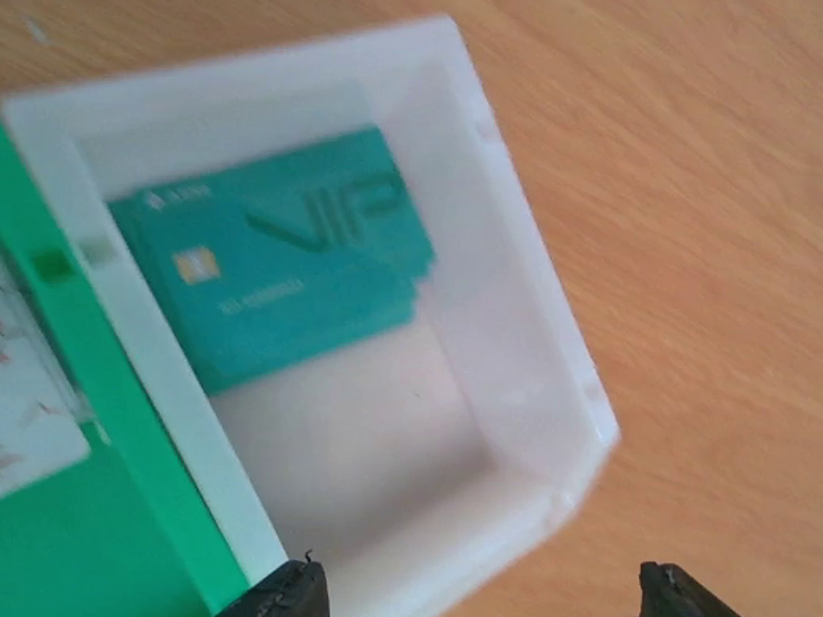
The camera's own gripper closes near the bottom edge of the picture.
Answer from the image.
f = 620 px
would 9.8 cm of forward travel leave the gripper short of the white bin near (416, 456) yep
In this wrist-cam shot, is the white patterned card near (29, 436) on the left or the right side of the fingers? left
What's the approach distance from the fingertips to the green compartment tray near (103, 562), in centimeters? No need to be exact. about 8 cm
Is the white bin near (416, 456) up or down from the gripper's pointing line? down
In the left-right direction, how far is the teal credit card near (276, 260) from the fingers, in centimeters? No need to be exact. left by 7 cm
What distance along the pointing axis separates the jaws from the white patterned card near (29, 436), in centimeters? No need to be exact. about 7 cm
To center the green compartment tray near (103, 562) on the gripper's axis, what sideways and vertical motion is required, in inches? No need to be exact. left by 5 in; down by 3 in
